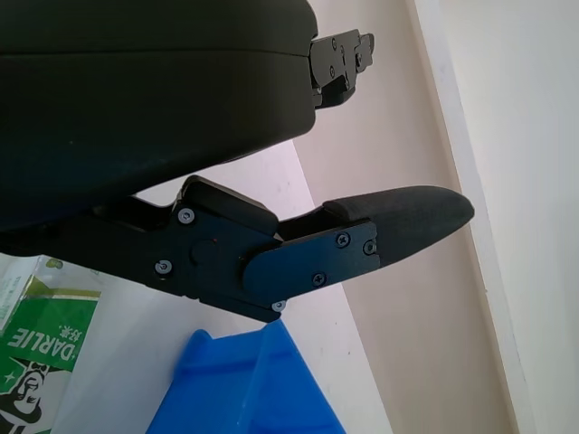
> How much farther off is the spot at pixel (144, 357) than the spot at pixel (43, 389)? Roughly is fine.
~8 cm
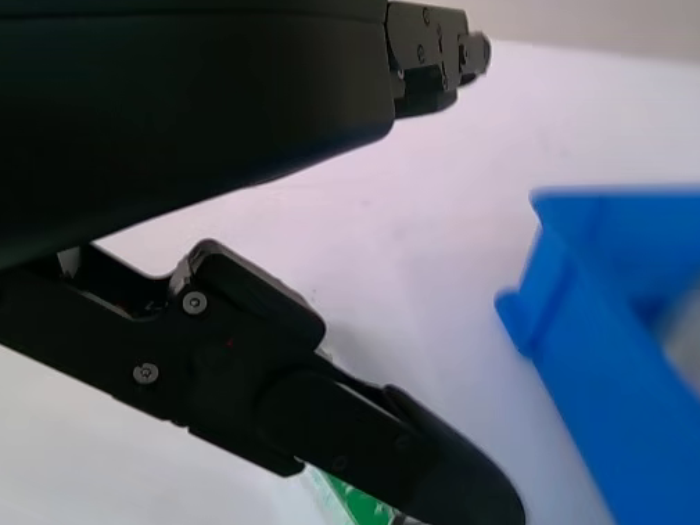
> How much farther off is the spot at pixel (671, 245) than the spot at pixel (2, 387)? Roughly is fine.
~4 cm
